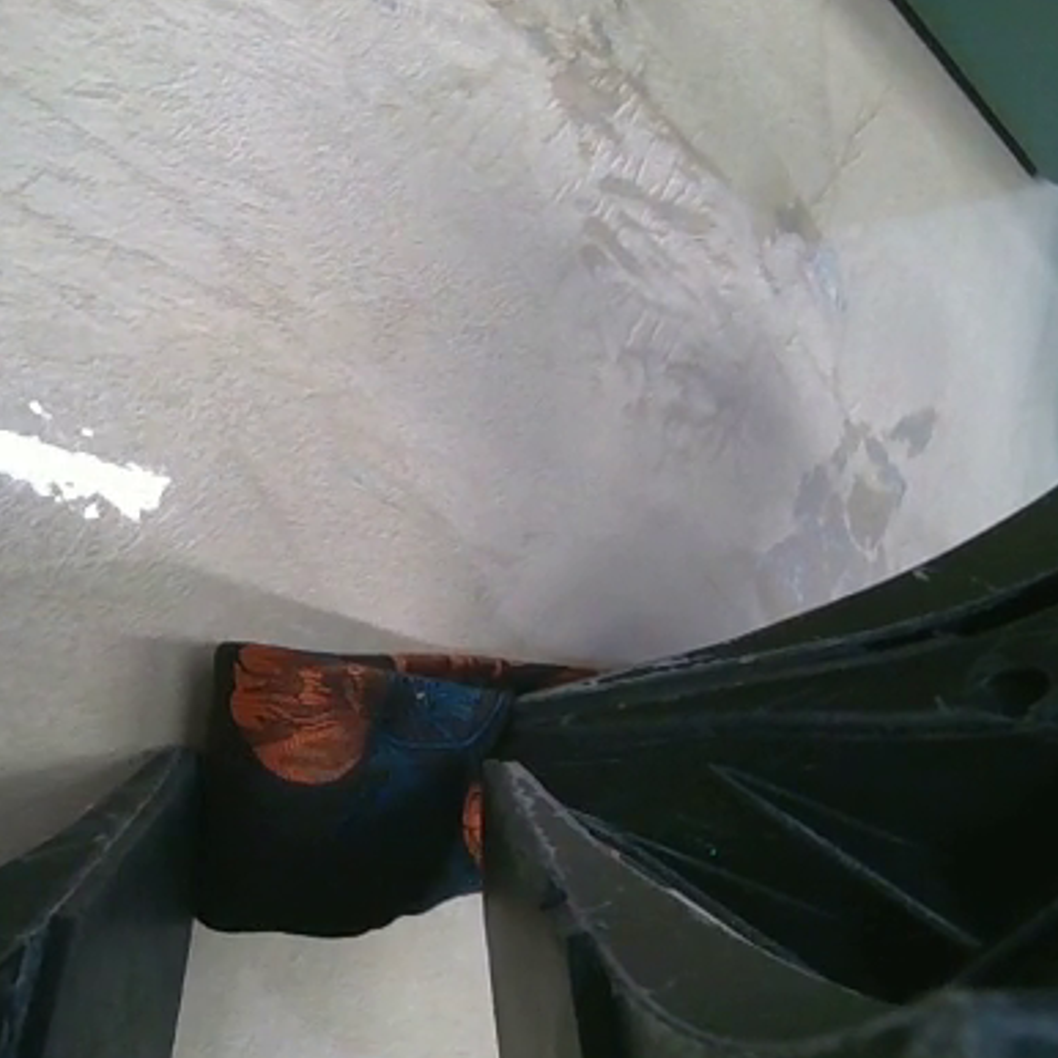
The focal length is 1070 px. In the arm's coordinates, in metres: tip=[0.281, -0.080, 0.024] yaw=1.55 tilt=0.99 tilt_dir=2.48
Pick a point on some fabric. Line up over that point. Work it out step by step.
Fabric: pixel (341, 829)
Spot straight below the gripper: (339, 780)
Error right in the image ≈ 0.000 m
Error up in the image ≈ -0.007 m
Image right, in the arm's axes = (cos(yaw), sin(yaw)) = (cos(1.55), sin(1.55)) = (0.021, 1.000)
Image up, in the arm's axes = (-sin(yaw), cos(yaw)) = (-1.000, 0.021)
Move = error right * image right + error up * image up = 0.000 * (0.021, 1.000) + (-0.007) * (-1.000, 0.021) = (0.007, 0.000) m
Target = tip + move = (0.281, -0.080) + (0.007, 0.000) = (0.288, -0.080) m
Distance to move = sqrt(0.007^2 + 0.000^2) = 0.007 m
Lined up to begin with (within 0.02 m)? 0.007 < 0.02, so yes
